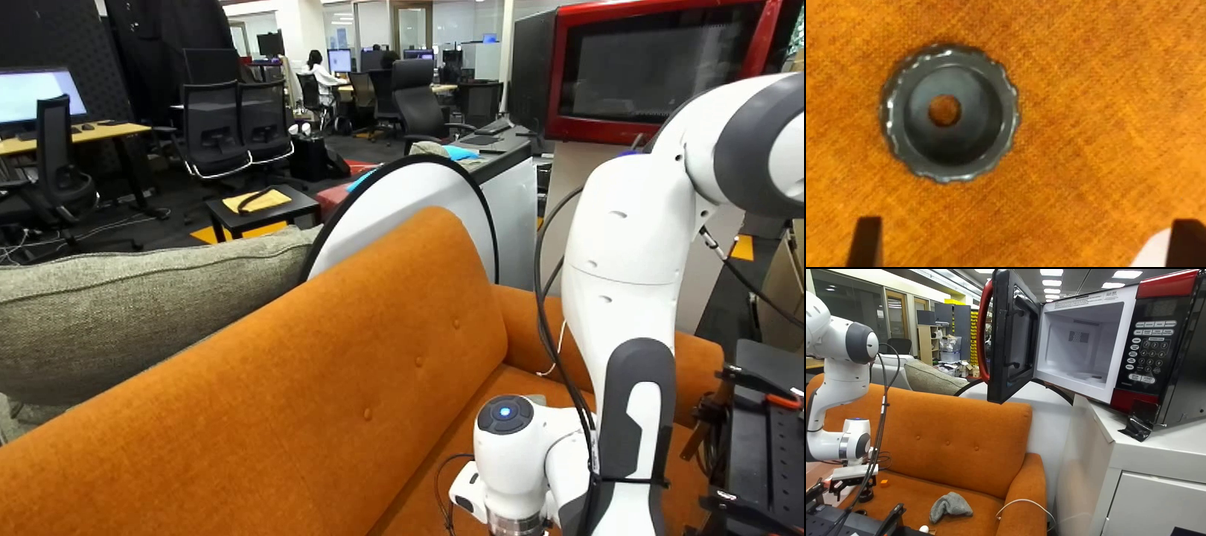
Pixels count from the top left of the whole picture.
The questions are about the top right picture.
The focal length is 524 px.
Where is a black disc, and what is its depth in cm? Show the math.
Pixel: (895, 116)
Endpoints: (880, 113), (1019, 113)
Size in the image = 1019 - 880 = 139 px
Actual size ≈ 6.2 cm
Distance from the camera = focal length · actual size / size in the image = 524 · 6.2 / 139 = 23.4 cm
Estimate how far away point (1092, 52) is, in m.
0.25
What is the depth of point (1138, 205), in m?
0.27
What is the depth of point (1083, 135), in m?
0.26
